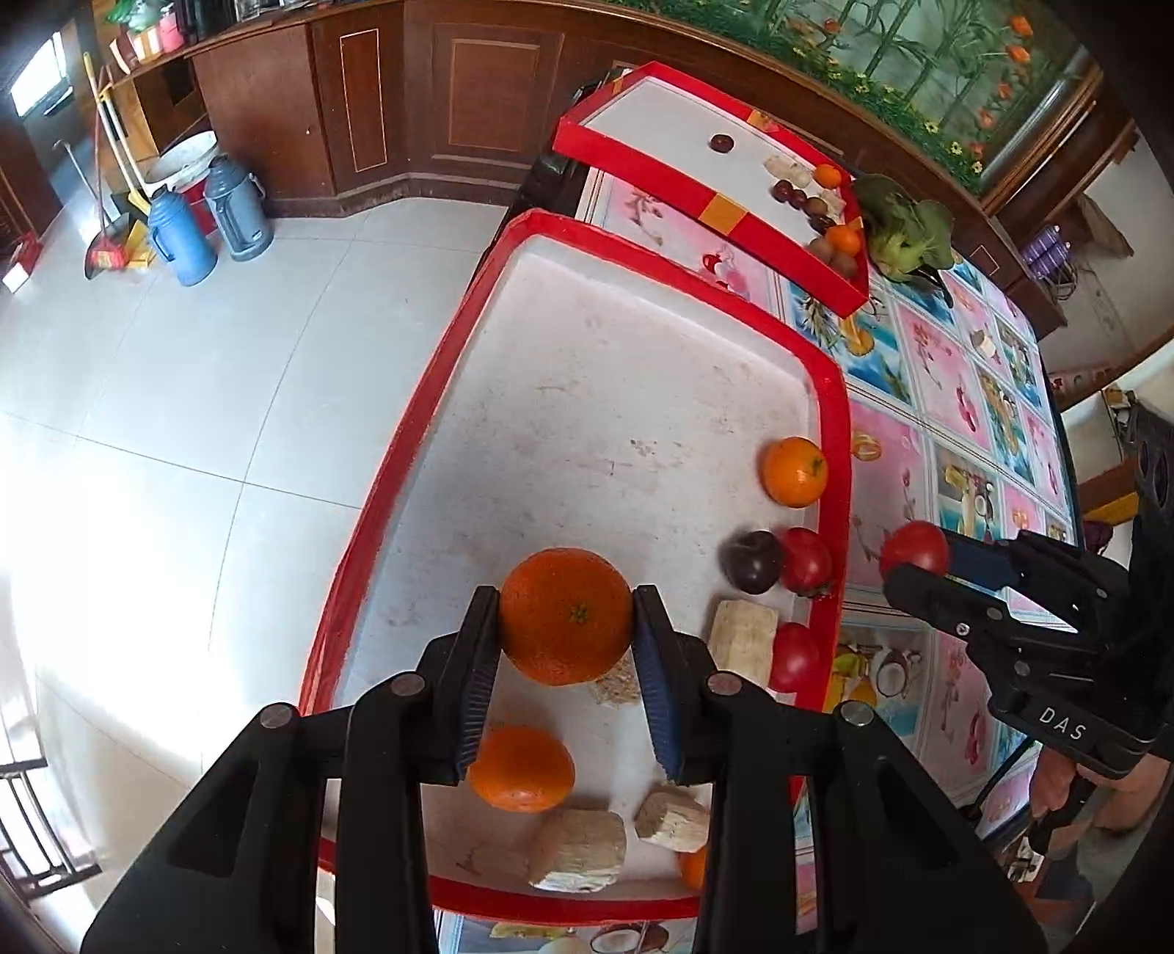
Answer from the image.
<question>Which way would a fan aimed from the orange located at (564,610) at the green vegetable located at (907,233) push the air, right or left as seen by the camera?</question>
<answer>right</answer>
<question>If a curtain were drawn across the photo starting from the left edge, would the green vegetable located at (907,233) be hidden before the centre is?</question>
<answer>no</answer>
<question>If a flash went off at the camera, which object would its light reach first, the green vegetable located at (907,233) or the orange located at (564,610)?</question>
<answer>the orange</answer>
